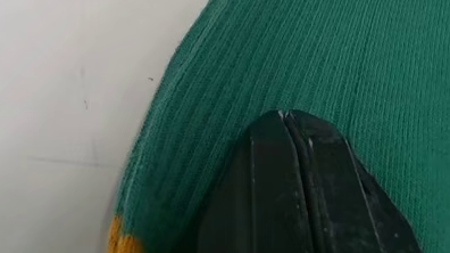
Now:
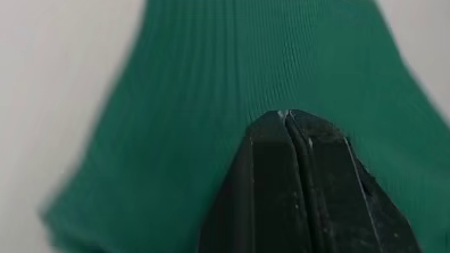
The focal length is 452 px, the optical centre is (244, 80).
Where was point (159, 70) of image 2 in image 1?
moved
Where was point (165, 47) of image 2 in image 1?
moved
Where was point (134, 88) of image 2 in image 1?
moved
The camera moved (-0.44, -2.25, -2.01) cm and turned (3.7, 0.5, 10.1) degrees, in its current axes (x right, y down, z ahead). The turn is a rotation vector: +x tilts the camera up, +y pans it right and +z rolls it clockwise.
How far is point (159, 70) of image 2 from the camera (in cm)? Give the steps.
Match in image 1: it moved, so can't triangulate
Estimated depth ≈ 12.9 cm
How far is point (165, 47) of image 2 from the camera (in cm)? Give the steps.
Match in image 1: it moved, so can't triangulate
Estimated depth ≈ 13.4 cm
